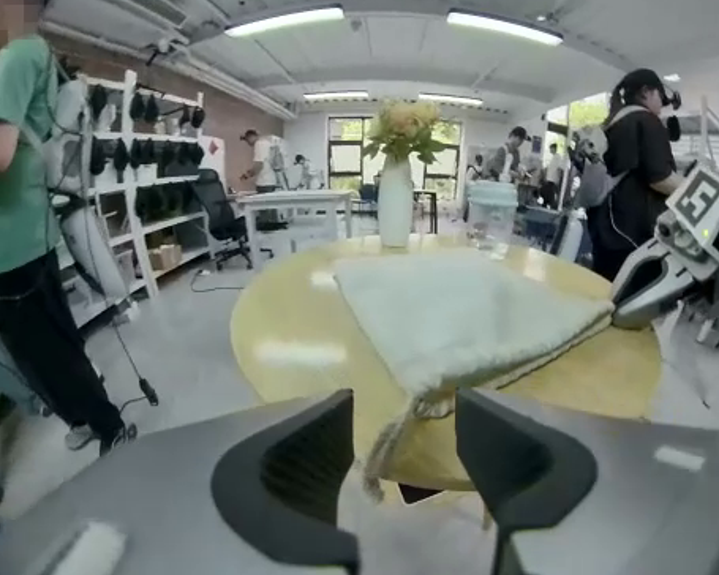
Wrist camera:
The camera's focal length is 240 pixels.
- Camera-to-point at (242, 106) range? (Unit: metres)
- Approximately 3.73 m.
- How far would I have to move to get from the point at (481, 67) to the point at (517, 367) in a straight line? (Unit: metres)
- That's roughly 4.75 m.
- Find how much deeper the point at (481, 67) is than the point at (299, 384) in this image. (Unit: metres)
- I'd say 2.48 m.
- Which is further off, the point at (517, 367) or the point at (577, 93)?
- My answer is the point at (577, 93).
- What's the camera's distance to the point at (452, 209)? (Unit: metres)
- Close to 5.19 m.
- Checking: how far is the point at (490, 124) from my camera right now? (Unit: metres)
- Close to 4.27 m.
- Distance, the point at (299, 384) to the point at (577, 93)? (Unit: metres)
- They're about 5.44 m apart.
